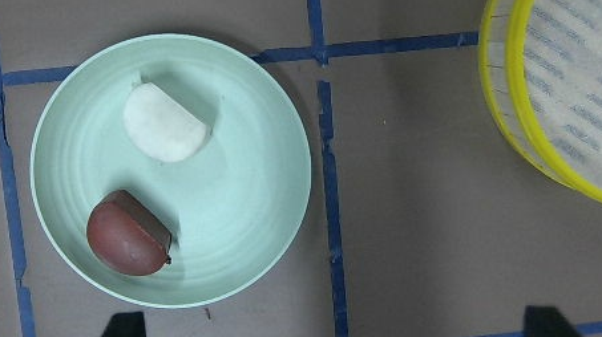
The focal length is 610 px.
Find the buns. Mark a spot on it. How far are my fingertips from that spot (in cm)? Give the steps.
Where the fingertips would meet: at (330, 326), depth ≈ 16.0 cm
Buns: at (129, 234), depth ≈ 43.4 cm
Forward = object depth - fingertip depth = 43.4 - 16.0 = 27.4 cm
Right of the fingertips ≈ -12.1 cm
Down from the fingertips ≈ 3.5 cm
Total distance = √(forward² + right² + down²) = √(27.4² + (-12.1)² + 3.5²) = 30.2 cm
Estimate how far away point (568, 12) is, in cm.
43.5
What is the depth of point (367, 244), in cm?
47.8
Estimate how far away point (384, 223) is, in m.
0.477
